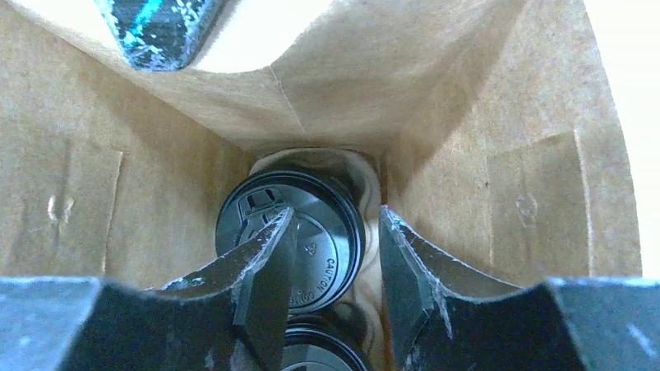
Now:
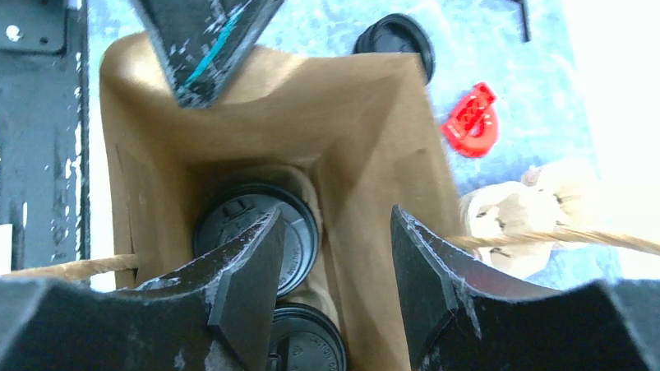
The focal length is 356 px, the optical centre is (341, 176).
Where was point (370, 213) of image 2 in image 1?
[425, 224]
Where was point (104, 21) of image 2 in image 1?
out of view
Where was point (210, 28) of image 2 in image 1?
out of view
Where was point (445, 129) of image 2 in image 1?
hidden
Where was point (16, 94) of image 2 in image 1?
out of view
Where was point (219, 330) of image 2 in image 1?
on the gripper
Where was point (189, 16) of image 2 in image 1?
out of view
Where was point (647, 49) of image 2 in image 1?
out of view
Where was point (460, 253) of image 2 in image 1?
on the gripper
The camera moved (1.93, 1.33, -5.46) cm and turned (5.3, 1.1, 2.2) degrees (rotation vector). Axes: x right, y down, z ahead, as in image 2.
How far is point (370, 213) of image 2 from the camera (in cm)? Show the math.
Same point in image 1: (425, 224)
Lens distortion: small
Without the rotation = (425, 224) rotated by (-5.3, -1.1, -2.2) degrees = (422, 255)
Parallax in x = 422 − 370 = 52 px
Pixels from centre = 422 − 341 = 81 px
Depth = (focal length × move right − pixels from centre × move ahead) ÷ parallax = (356 × 1.93 − 81 × (-5.46)) ÷ 52 = (687.08 − (-442.26)) ÷ 52 = 1129.34 ÷ 52 = 21.7 cm
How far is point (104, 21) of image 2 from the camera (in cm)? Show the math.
Same point in image 1: out of view, so can't triangulate
Depth ≈ 35.4 cm
